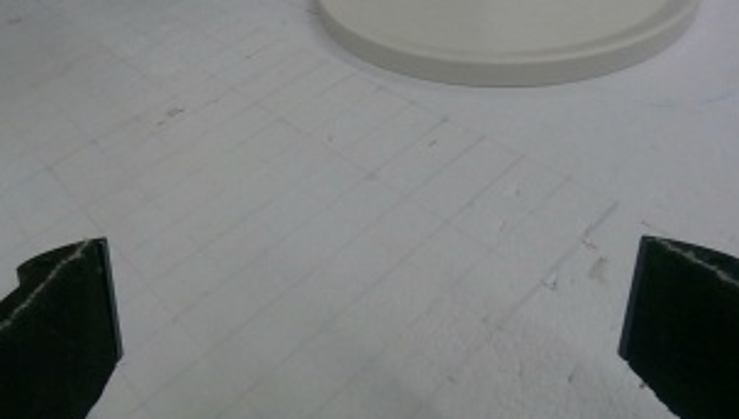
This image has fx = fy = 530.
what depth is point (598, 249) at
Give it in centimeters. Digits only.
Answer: 18.6
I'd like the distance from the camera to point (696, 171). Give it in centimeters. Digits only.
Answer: 20.9
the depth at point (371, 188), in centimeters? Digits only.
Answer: 21.2
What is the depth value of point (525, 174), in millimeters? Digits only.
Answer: 213
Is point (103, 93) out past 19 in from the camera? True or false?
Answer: False.
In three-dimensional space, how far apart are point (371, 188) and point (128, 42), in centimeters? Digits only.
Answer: 20.0
